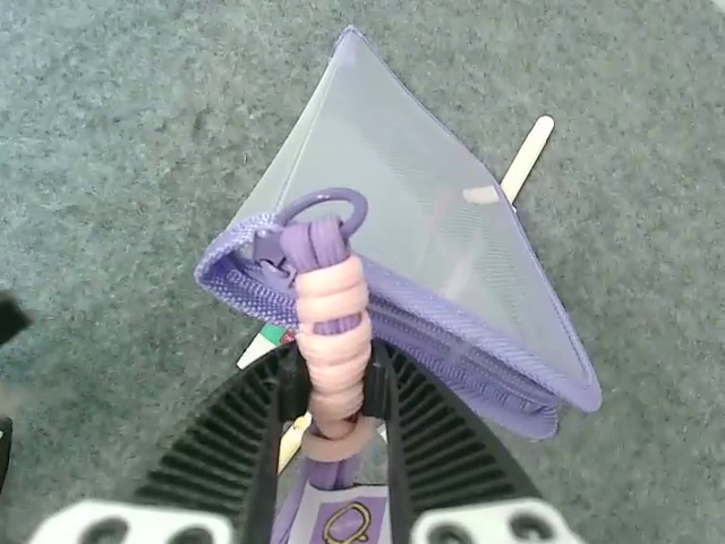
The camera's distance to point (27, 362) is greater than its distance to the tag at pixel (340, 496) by 5.9 inches.
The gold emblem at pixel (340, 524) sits 4.9 inches from the camera.
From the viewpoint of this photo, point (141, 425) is 10.9 inches away.
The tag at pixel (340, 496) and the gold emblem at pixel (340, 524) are 0.3 inches apart.
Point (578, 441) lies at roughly 12.0 inches from the camera.
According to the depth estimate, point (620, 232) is 12.9 inches from the camera.
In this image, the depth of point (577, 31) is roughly 13.6 inches.
